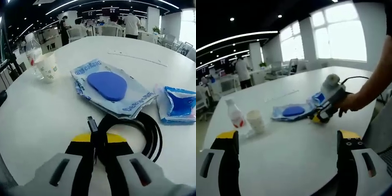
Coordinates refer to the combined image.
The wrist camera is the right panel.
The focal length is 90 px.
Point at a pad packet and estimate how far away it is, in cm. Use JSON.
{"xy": [291, 112], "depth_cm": 42.7}
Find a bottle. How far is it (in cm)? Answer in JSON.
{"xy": [235, 114], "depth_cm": 27.6}
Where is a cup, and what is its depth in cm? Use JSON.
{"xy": [256, 120], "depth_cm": 30.9}
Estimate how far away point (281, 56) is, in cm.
444.9
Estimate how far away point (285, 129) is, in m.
0.34
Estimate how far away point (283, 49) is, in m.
4.14
